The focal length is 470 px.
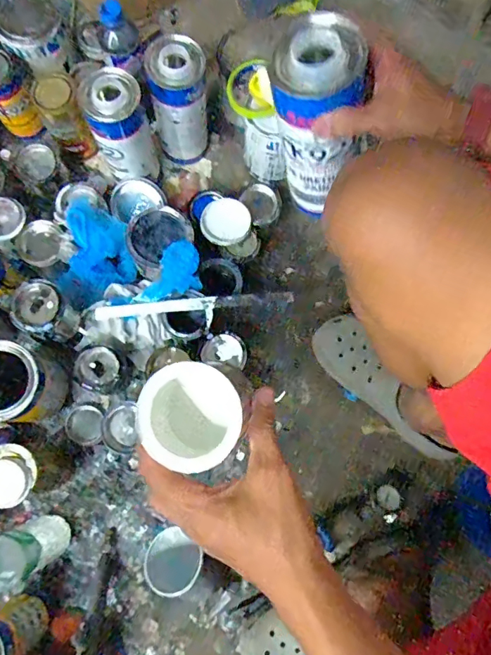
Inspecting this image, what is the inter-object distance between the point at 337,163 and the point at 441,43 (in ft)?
2.53

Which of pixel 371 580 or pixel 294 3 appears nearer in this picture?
pixel 371 580

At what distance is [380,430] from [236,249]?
14.53 inches

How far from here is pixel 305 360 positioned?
78.0cm

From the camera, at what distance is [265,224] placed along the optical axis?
0.76m

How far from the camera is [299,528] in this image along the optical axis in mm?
318

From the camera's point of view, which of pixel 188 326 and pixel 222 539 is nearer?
pixel 222 539

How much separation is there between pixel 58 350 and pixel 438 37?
3.239 feet

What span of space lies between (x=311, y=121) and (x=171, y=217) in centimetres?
34.4

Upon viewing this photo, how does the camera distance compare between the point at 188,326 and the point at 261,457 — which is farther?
the point at 188,326

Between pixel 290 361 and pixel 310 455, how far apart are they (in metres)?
0.15

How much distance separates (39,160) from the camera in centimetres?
76.6

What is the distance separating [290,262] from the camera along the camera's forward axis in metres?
0.78

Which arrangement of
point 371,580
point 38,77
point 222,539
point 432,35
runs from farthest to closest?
1. point 432,35
2. point 38,77
3. point 371,580
4. point 222,539

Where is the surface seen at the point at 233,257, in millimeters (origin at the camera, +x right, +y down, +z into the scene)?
(-19, -110, 737)

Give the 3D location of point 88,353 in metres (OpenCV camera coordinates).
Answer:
(-0.230, 0.038, 0.691)

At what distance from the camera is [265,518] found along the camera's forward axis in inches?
12.61

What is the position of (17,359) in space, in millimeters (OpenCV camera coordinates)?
(-306, 43, 635)

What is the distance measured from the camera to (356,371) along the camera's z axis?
72.0cm

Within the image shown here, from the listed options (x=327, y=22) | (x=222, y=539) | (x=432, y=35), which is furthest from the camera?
(x=432, y=35)

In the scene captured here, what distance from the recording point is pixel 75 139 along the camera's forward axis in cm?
78.2

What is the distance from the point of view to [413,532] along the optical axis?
672mm

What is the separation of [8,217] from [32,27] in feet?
0.96
